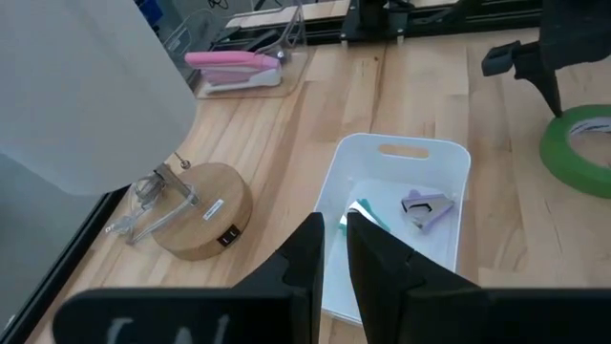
Based on the photo, which is farther from the gripper's fingertips: the green tape roll or the white bin located at column 369, row 175?
(A) the green tape roll
(B) the white bin
A
Can you tell me if the purple staple remover is right or left of the green tape roll in this shot?
(A) right
(B) left
B
